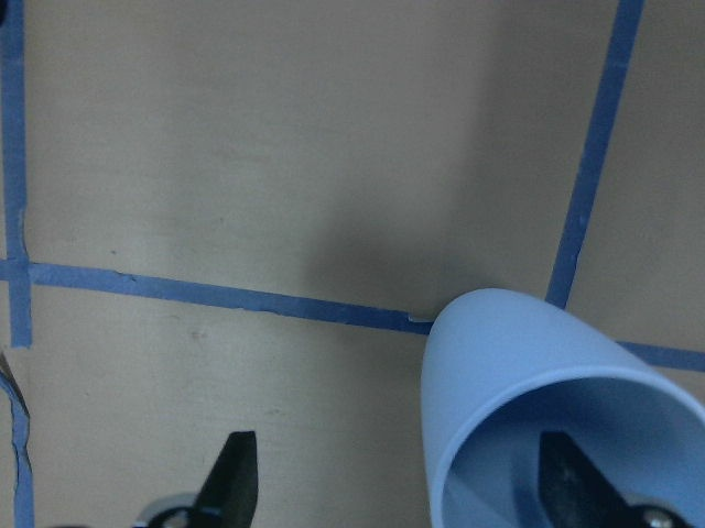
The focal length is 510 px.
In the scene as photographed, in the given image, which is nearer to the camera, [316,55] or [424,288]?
[316,55]

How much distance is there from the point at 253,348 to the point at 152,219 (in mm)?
73

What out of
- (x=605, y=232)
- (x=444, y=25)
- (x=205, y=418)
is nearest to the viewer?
(x=444, y=25)

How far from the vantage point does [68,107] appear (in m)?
0.210

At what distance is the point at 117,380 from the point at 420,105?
0.186 meters

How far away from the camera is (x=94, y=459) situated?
25.2 centimetres

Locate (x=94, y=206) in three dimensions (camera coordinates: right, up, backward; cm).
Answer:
(-11.3, 2.6, -22.0)

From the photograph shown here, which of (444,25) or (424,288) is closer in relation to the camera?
(444,25)

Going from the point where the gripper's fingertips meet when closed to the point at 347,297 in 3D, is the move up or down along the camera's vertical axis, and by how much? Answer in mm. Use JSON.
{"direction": "up", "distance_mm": 43}

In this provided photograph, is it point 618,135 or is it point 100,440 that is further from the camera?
point 100,440

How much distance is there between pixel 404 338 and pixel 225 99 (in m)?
0.130

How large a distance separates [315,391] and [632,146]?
0.176m

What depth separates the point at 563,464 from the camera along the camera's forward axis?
0.438 feet

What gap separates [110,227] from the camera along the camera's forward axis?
22.3 centimetres

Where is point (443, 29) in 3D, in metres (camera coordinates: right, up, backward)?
(0.035, 0.094, -0.202)

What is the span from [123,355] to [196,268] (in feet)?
0.184

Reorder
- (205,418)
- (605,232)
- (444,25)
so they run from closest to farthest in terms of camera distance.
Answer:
(444,25), (605,232), (205,418)

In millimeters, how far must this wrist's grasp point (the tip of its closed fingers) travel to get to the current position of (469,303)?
77

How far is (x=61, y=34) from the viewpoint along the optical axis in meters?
0.203

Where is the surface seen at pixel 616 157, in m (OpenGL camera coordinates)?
(0.110, 0.046, -0.215)

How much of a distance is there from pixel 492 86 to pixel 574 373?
12.4cm

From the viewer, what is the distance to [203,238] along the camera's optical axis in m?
0.224

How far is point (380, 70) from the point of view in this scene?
20.6cm

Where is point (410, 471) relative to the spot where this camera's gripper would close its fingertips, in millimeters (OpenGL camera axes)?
(15, -44, -93)

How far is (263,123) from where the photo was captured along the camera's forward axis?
211 millimetres

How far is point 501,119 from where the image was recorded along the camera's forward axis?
0.211 metres

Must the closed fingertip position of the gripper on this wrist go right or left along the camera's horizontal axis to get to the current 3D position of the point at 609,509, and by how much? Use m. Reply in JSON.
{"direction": "right", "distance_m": 0.043}
